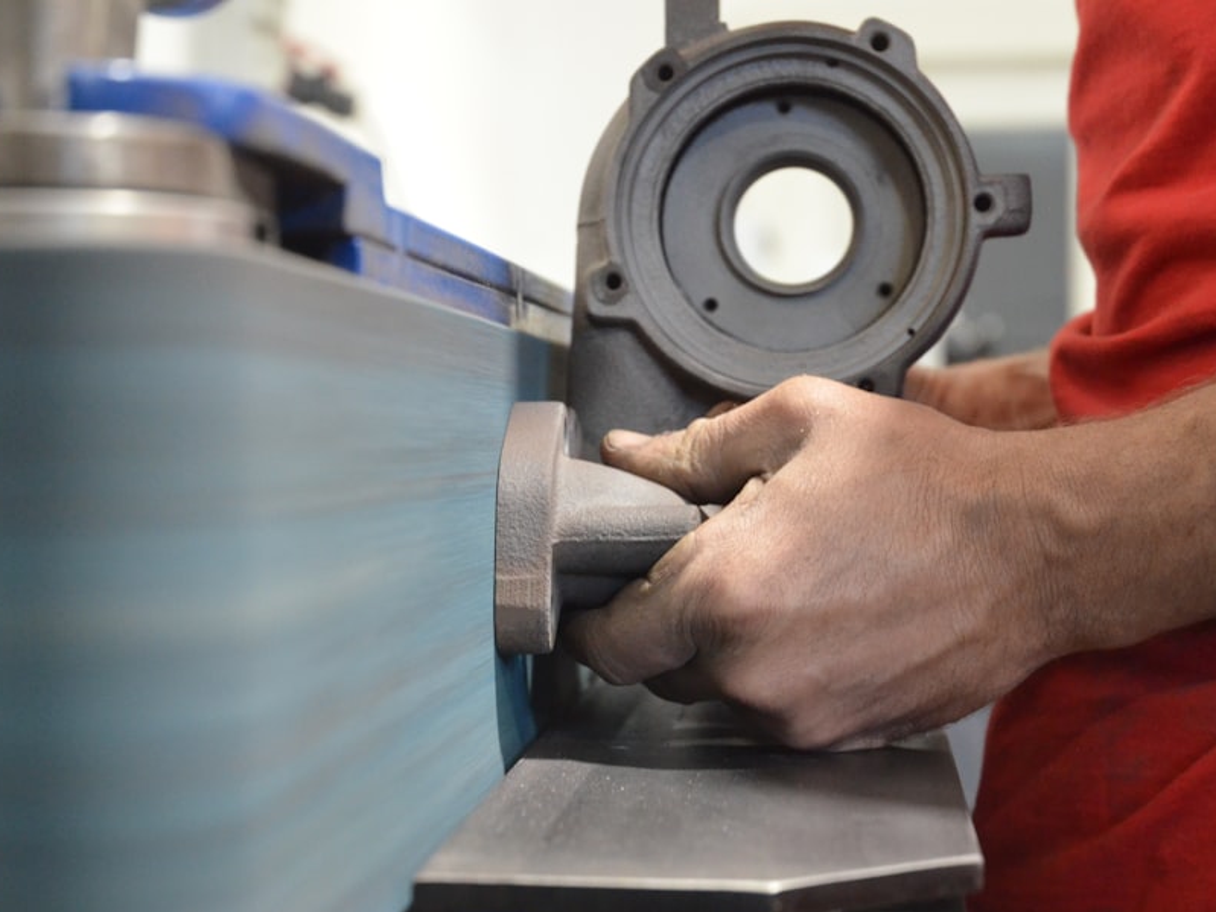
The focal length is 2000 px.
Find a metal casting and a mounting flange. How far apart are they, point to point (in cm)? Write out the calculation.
Metal casting: at (569, 527), depth ≈ 54.5 cm
Mounting flange: at (694, 188), depth ≈ 62.1 cm
Gap in the image plane ≈ 11.3 cm
Depth gap = 62.1 - 54.5 = 7.6 cm
Total distance = √(gap in the image plane² + depth gap²) = √(11.3² + 7.6²) = 13.6 cm
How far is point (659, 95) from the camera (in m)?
0.605
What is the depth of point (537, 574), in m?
0.542
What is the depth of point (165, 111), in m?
0.418
